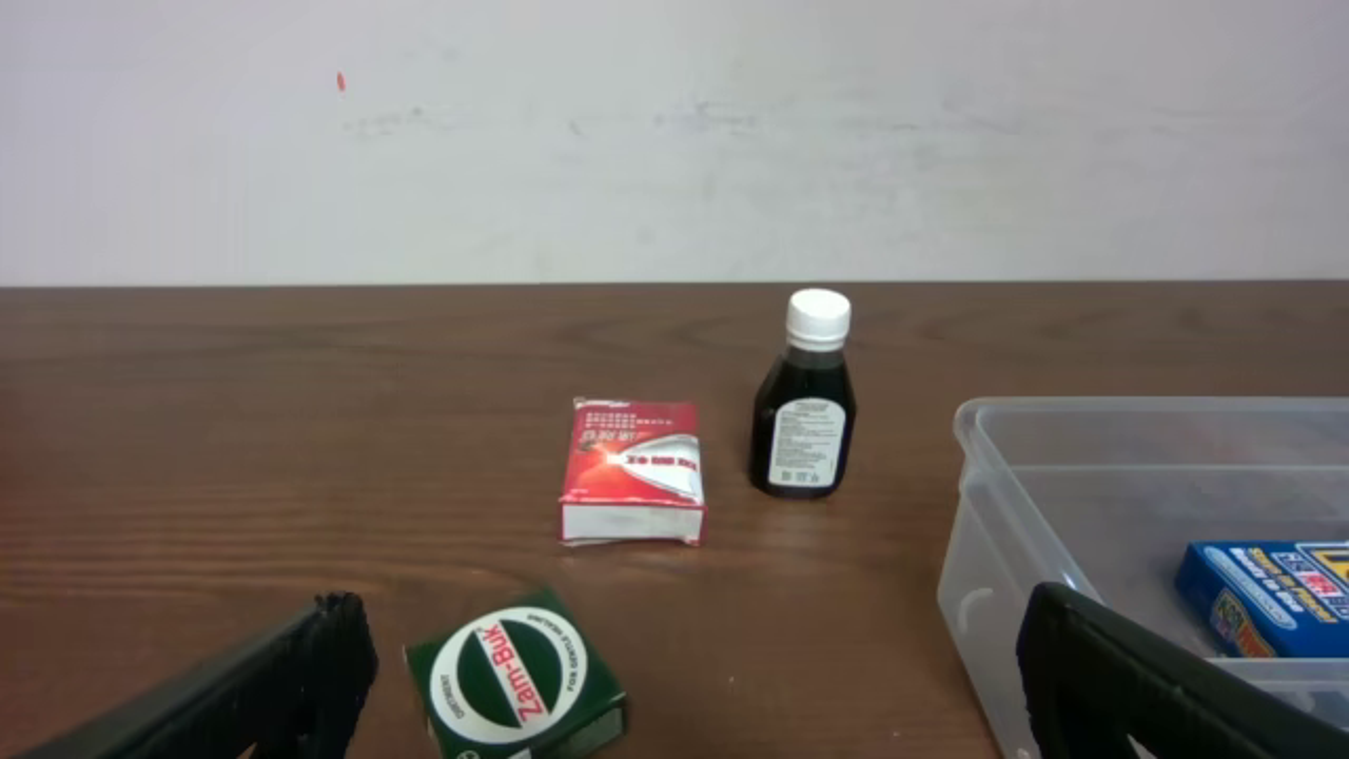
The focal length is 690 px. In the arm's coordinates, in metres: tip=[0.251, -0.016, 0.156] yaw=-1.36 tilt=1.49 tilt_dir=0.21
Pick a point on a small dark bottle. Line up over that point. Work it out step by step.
Small dark bottle: at (804, 401)
Where the gripper would land: below the image
Gap right in the image ~ 0.066 m
Gap up in the image ~ 0.224 m
Image right, in the arm's axes = (cos(yaw), sin(yaw)) = (cos(-1.36), sin(-1.36)) = (0.209, -0.978)
Image up, in the arm's axes = (-sin(yaw), cos(yaw)) = (0.978, 0.209)
Move = gap right * image right + gap up * image up = 0.066 * (0.209, -0.978) + 0.224 * (0.978, 0.209) = (0.233, -0.018) m
Goal = tip + move = (0.251, -0.016) + (0.233, -0.018) = (0.484, -0.034) m
Distance to move = sqrt(0.233**2 + (-0.018)**2) = 0.234 m
Lined up already (within 0.02 m)? 0.234 >= 0.02, so no
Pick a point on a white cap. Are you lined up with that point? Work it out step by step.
White cap: at (816, 306)
Where the gripper would land: below the image
Gap right in the image ~ 0.068 m
Gap up in the image ~ 0.235 m
Image right, in the arm's axes = (cos(yaw), sin(yaw)) = (cos(-1.36), sin(-1.36)) = (0.209, -0.978)
Image up, in the arm's axes = (-sin(yaw), cos(yaw)) = (0.978, 0.209)
Move = gap right * image right + gap up * image up = 0.068 * (0.209, -0.978) + 0.235 * (0.978, 0.209) = (0.244, -0.017) m
Goal = tip + move = (0.251, -0.016) + (0.244, -0.017) = (0.495, -0.033) m
Distance to move = sqrt(0.244**2 + (-0.017)**2) = 0.245 m
Lined up (within 0.02 m)? 0.245 >= 0.02, so no
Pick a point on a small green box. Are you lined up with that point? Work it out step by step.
Small green box: at (517, 686)
Where the gripper would land: below the image
Gap right in the image ~ -0.050 m
Gap up in the image ~ 0.088 m
Image right, in the arm's axes = (cos(yaw), sin(yaw)) = (cos(-1.36), sin(-1.36)) = (0.209, -0.978)
Image up, in the arm's axes = (-sin(yaw), cos(yaw)) = (0.978, 0.209)
Move = gap right * image right + gap up * image up = -0.050 * (0.209, -0.978) + 0.088 * (0.978, 0.209) = (0.076, 0.067) m
Goal = tip + move = (0.251, -0.016) + (0.076, 0.067) = (0.327, 0.051) m
Distance to move = sqrt(0.076**2 + 0.067**2) = 0.101 m
Lined up (within 0.02 m)? 0.101 >= 0.02, so no
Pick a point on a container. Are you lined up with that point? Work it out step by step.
Container: at (1107, 477)
Where the gripper would land: below the image
Gap right in the image ~ 0.185 m
Gap up in the image ~ 0.163 m
Image right, in the arm's axes = (cos(yaw), sin(yaw)) = (cos(-1.36), sin(-1.36)) = (0.209, -0.978)
Image up, in the arm's axes = (-sin(yaw), cos(yaw)) = (0.978, 0.209)
Move = gap right * image right + gap up * image up = 0.185 * (0.209, -0.978) + 0.163 * (0.978, 0.209) = (0.198, -0.147) m
Goal = tip + move = (0.251, -0.016) + (0.198, -0.147) = (0.449, -0.163) m
Distance to move = sqrt(0.198**2 + (-0.147)**2) = 0.247 m
Lined up (within 0.02 m)? 0.247 >= 0.02, so no
